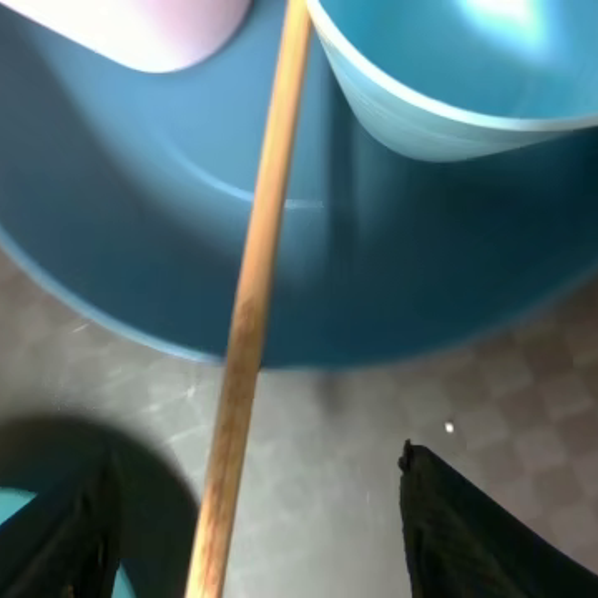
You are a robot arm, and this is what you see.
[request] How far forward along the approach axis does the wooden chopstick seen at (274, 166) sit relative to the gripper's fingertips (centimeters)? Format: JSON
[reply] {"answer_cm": 5.5}
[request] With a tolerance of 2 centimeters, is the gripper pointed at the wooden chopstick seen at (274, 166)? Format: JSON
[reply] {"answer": false}
